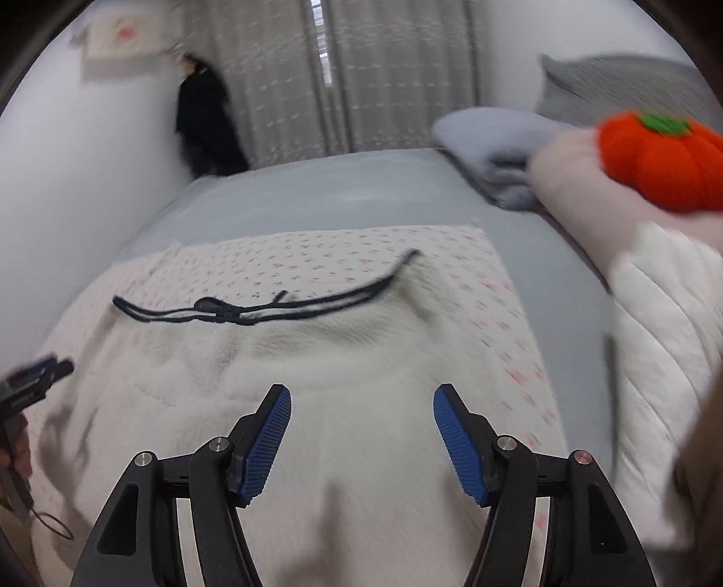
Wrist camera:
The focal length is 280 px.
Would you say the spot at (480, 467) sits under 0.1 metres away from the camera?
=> yes
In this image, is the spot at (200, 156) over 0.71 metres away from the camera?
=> yes
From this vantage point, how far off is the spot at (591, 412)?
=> around 0.171 metres
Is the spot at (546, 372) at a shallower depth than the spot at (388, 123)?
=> yes
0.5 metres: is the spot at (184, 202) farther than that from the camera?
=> yes
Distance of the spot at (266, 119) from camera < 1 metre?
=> no
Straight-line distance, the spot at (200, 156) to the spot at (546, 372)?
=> around 2.445 metres
